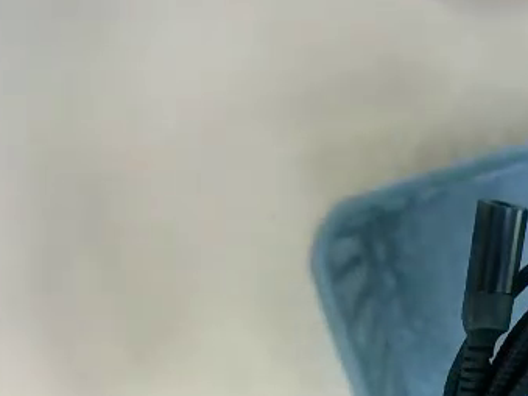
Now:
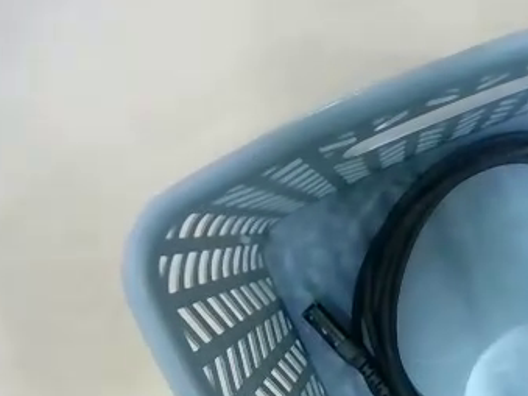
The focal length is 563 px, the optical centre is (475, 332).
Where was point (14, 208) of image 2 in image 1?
[122, 167]
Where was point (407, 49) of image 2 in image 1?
[498, 84]
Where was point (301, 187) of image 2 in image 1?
[420, 195]
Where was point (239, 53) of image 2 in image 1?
[355, 65]
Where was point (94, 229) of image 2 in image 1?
[203, 198]
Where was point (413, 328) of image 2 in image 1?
hidden
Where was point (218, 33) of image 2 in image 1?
[338, 44]
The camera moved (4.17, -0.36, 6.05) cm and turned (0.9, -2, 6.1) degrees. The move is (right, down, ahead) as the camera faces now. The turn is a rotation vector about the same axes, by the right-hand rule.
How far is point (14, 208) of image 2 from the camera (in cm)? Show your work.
In image 1: (122, 167)
Lens distortion: too large to triangulate
Depth ≈ 22.7 cm
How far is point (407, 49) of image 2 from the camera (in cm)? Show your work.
In image 1: (498, 84)
Lens distortion: too large to triangulate
Depth ≈ 24.7 cm
